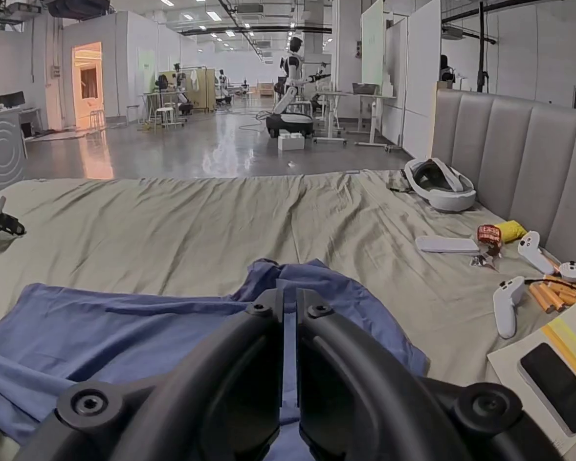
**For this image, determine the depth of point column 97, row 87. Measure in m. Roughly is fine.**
around 5.28 meters

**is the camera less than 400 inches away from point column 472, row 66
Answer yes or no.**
yes

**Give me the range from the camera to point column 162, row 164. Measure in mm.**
around 2993 millimeters

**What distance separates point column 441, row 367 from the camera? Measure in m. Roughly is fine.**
around 0.33 meters

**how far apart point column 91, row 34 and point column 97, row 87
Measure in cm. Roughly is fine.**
around 139 centimeters

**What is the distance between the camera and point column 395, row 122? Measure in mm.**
around 3402 millimeters

